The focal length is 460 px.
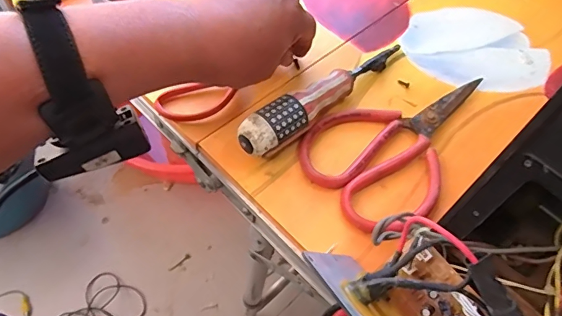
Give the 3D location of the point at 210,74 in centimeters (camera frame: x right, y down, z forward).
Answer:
(-4.6, -5.5, 30.3)

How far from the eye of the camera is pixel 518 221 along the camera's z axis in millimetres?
309

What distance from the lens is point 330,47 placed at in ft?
1.421

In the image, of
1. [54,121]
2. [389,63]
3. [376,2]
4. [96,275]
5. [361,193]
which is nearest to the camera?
[54,121]

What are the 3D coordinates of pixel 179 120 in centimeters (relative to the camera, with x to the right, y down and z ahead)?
(-8.2, -3.0, 37.1)

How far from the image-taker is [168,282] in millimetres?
854

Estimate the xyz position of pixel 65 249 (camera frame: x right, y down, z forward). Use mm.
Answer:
(-408, 173, 873)

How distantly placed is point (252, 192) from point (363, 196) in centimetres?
8.4

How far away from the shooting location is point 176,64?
281mm

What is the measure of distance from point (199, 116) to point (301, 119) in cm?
8.5

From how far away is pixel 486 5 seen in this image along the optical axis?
477 mm

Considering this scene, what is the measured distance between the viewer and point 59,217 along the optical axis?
902 mm

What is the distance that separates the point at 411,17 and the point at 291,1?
0.189 m

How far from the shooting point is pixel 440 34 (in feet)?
1.487

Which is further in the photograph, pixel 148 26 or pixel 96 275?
pixel 96 275

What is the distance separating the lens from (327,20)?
0.448m

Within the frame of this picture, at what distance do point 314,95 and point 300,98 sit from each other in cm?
1.3

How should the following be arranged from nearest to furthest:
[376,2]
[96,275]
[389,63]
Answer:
[389,63]
[376,2]
[96,275]

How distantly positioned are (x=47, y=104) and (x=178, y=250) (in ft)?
2.220

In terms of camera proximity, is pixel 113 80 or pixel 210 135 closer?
pixel 113 80

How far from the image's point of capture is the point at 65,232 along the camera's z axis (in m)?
0.887

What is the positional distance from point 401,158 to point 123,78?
21.3cm

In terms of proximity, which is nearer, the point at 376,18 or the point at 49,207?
the point at 376,18
